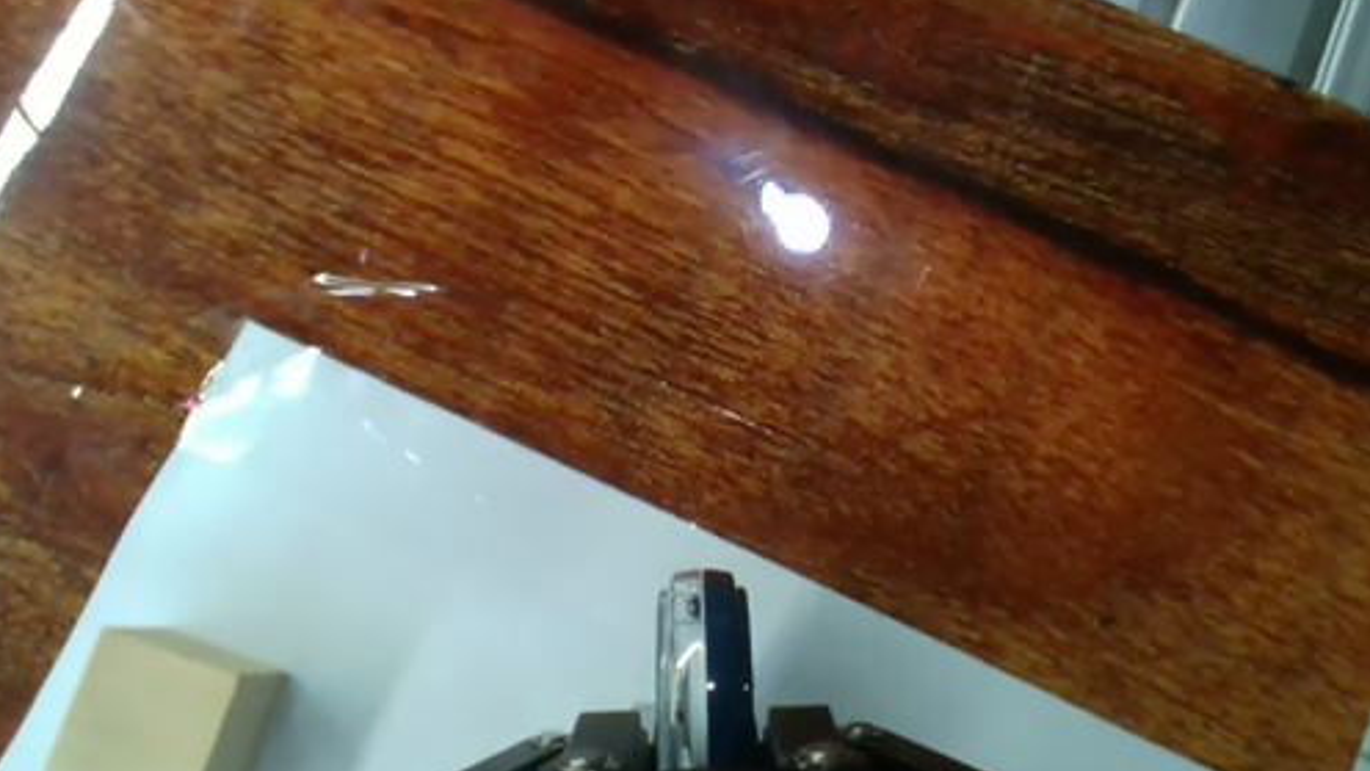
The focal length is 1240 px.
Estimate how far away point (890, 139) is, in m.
0.306
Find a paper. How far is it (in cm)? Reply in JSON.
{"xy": [360, 540], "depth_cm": 28.4}
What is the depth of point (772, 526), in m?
0.287
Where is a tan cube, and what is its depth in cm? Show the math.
Pixel: (175, 700)
Endpoints: (78, 691), (256, 758)
Span in the image = sqrt((256 - 78)^2 + (758 - 691)^2) = 190 px
Actual span: about 3.9 cm
Distance = focal length * actual span / span in the image = 1240 * 3.9 / 190 = 25.5 cm
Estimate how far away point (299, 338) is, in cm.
29.3
